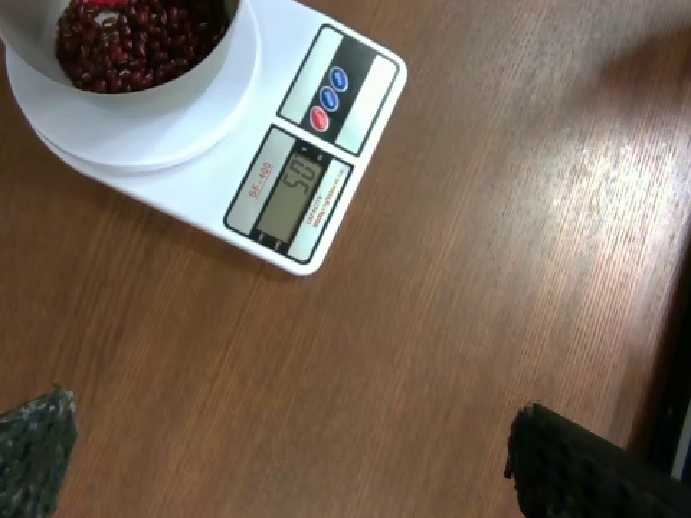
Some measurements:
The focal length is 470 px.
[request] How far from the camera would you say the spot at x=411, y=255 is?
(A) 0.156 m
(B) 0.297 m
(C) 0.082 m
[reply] B
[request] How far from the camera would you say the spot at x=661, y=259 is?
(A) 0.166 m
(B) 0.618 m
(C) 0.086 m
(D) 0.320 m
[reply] D
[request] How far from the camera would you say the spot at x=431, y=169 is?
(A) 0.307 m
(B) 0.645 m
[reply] A
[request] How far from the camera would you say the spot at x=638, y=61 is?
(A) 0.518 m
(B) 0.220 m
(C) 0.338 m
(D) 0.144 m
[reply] C
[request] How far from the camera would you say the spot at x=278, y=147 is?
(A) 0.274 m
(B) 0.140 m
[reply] A
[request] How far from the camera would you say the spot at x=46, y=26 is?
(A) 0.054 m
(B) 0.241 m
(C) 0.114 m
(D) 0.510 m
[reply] B
